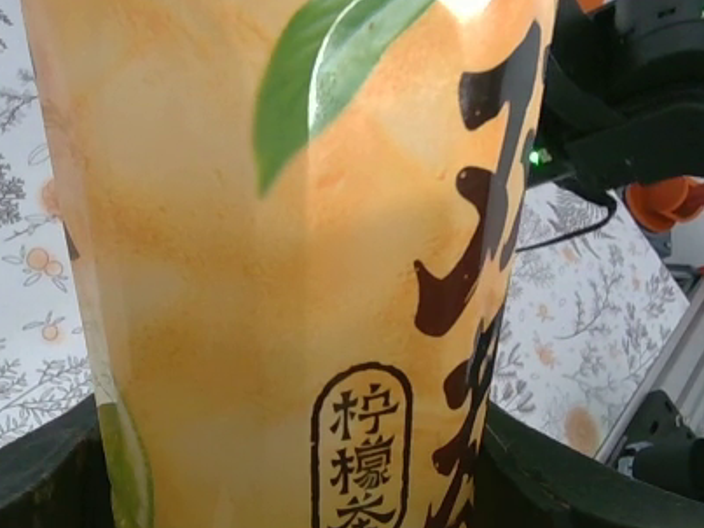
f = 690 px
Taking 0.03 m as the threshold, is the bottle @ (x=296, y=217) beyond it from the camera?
yes
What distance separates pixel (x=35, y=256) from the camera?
36.2 cm from the camera.
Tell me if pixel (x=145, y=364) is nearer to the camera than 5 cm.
no
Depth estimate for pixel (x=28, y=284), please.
I'd estimate 35.5 cm.
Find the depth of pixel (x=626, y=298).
That's 67.7 cm.
